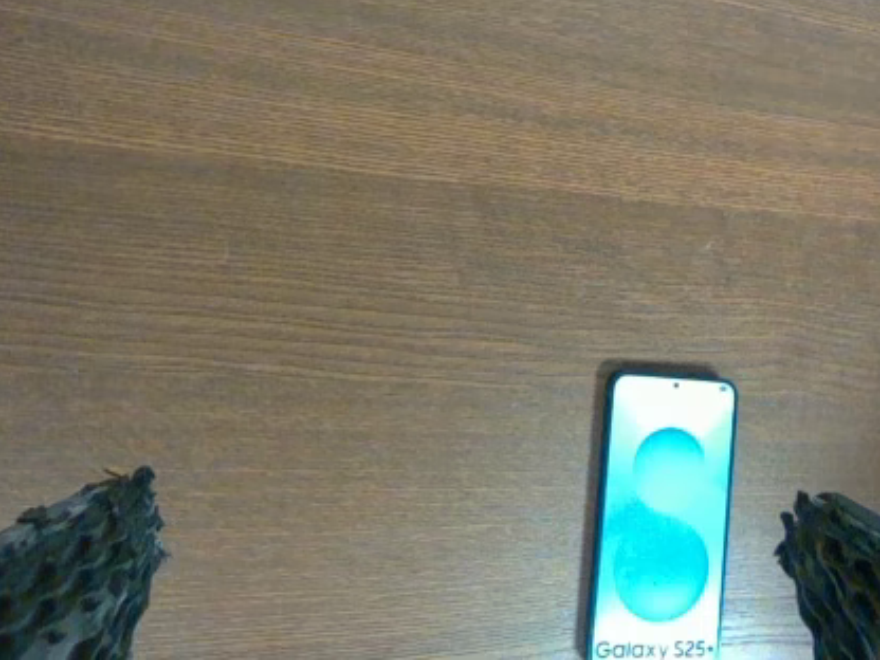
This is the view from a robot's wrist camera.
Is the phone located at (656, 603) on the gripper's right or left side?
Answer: right
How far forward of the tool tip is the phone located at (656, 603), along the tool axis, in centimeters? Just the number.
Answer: 18.0
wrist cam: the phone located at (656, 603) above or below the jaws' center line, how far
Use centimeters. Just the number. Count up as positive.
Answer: -24.1
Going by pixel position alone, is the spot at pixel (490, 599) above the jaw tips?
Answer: no
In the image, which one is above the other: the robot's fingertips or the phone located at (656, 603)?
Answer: the robot's fingertips
